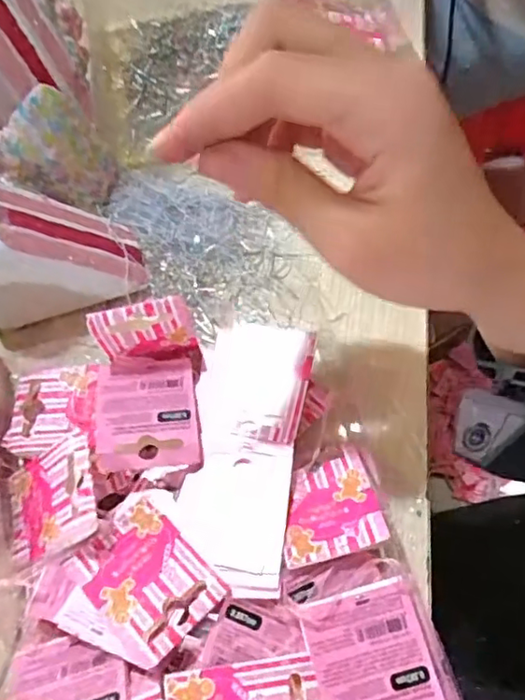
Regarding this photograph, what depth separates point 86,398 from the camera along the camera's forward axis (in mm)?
285

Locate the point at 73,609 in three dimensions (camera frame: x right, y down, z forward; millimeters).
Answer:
(-77, 105, 234)

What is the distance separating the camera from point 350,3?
45.5cm

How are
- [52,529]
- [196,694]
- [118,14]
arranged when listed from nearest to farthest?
[196,694], [52,529], [118,14]

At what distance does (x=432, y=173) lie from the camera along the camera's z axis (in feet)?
0.641

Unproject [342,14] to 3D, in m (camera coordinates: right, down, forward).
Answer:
(0.059, -0.245, 0.452)

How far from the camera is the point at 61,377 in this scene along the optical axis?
290 millimetres

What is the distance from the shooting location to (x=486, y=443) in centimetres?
22.0

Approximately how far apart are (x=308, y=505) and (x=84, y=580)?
0.099m

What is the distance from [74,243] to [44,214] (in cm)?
2.2

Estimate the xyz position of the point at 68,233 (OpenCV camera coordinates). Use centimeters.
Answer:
(-10.3, -6.2, 32.6)

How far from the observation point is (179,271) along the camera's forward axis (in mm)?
351

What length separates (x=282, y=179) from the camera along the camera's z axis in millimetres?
199

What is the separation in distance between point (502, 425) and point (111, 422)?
0.166m

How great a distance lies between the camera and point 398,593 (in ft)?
0.743

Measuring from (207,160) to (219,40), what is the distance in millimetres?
305

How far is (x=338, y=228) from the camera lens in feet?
0.645

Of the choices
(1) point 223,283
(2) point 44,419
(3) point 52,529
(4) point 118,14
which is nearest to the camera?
(3) point 52,529

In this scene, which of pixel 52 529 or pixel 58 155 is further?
pixel 58 155

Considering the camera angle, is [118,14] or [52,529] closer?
[52,529]

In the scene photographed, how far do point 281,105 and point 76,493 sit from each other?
169 mm

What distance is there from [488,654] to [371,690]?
159mm

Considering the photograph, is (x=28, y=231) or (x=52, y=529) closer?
(x=52, y=529)
